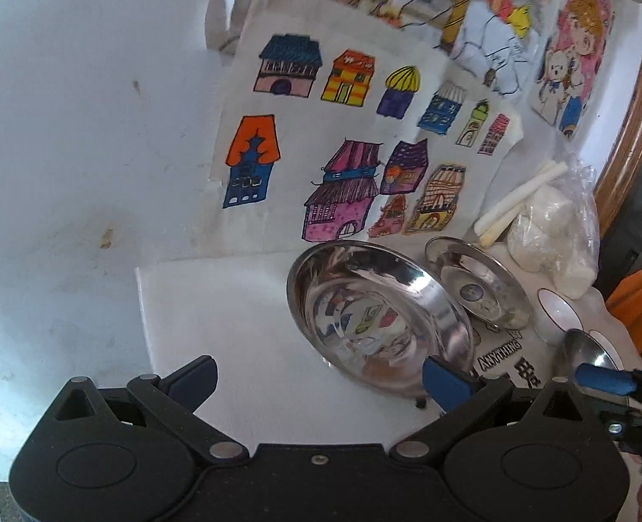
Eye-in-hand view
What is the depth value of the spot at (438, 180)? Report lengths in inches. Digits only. 13.7
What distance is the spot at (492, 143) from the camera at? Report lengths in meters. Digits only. 0.349
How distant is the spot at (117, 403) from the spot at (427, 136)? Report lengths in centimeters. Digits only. 32.7
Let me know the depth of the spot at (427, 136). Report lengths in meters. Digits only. 0.297
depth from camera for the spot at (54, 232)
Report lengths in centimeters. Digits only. 18.2
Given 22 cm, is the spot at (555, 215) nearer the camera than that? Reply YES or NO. NO
